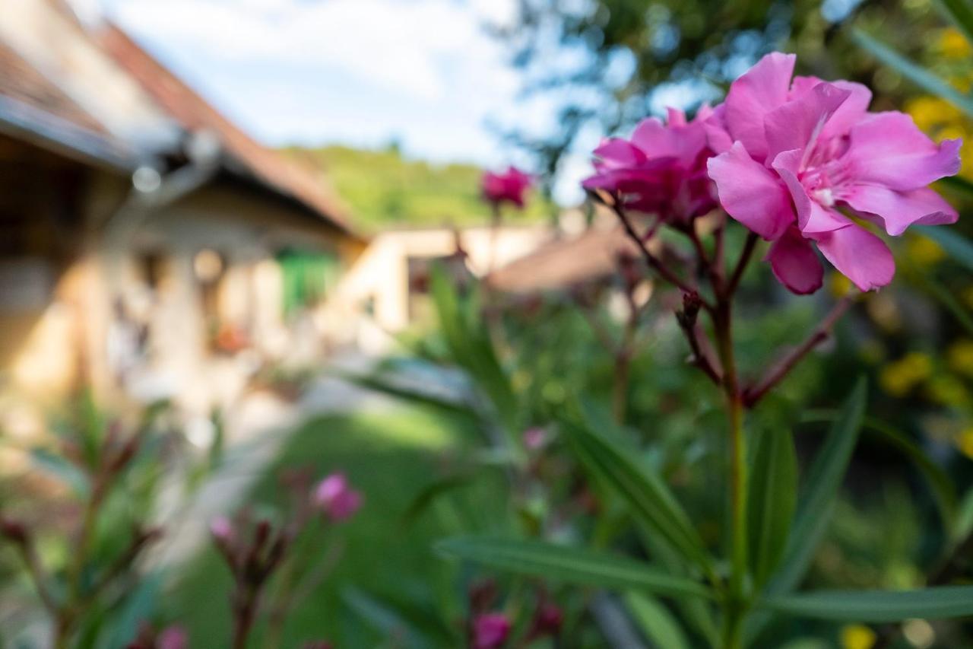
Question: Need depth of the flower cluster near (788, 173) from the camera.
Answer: The flower cluster near (788, 173) sits about 238 mm away.

